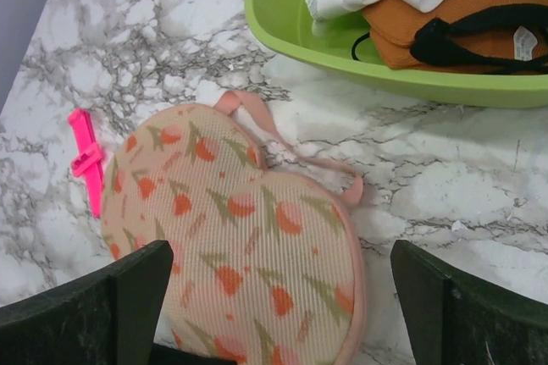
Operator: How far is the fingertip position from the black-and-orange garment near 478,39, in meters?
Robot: 0.175m
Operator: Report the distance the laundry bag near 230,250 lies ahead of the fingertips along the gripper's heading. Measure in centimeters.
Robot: 6.9cm
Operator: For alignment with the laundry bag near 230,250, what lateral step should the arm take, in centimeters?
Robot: left 4.2cm
